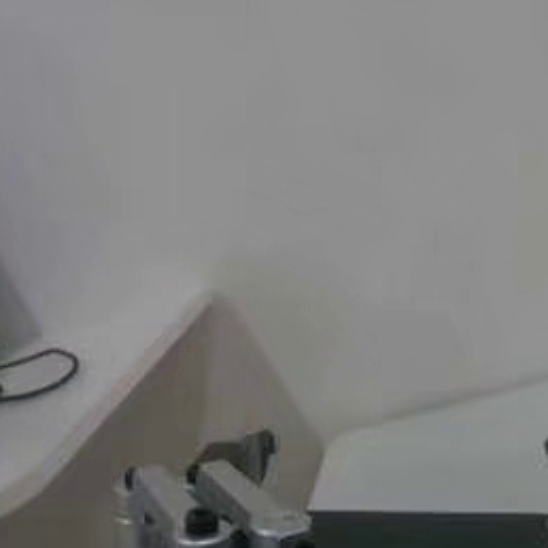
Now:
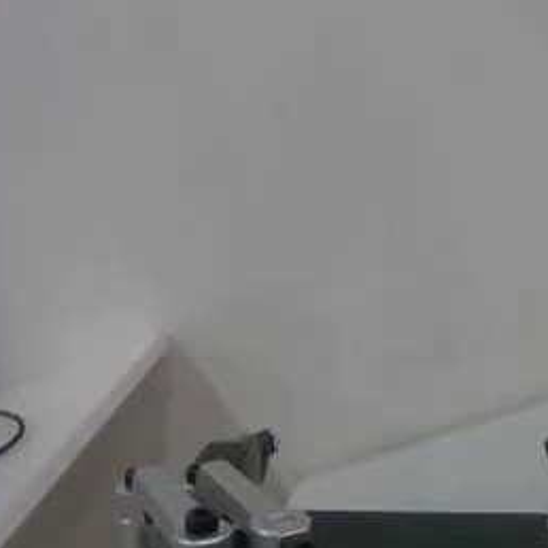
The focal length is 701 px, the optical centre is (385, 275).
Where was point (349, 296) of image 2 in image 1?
[393, 255]
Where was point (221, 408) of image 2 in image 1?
[263, 359]
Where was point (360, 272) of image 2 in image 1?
[405, 232]
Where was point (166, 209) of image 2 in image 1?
[218, 161]
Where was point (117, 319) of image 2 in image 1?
[167, 268]
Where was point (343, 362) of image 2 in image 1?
[383, 320]
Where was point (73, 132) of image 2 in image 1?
[131, 82]
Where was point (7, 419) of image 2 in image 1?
[61, 356]
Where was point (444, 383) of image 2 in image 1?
[483, 346]
